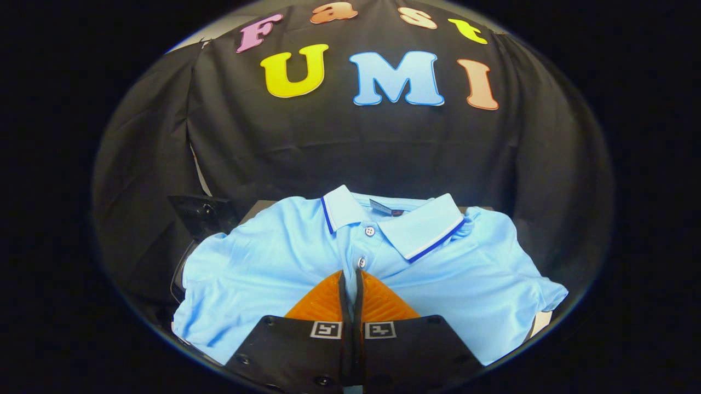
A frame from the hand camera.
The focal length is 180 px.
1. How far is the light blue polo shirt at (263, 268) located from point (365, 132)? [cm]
Looks like 70 cm.
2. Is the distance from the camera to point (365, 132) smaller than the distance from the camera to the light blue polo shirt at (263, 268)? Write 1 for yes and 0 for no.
0
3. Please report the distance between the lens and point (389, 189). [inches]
About 33 in from the camera.
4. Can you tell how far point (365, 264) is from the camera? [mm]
Its depth is about 148 mm.
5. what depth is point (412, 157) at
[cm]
Close to 72 cm.
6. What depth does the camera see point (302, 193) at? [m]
That's 0.90 m.
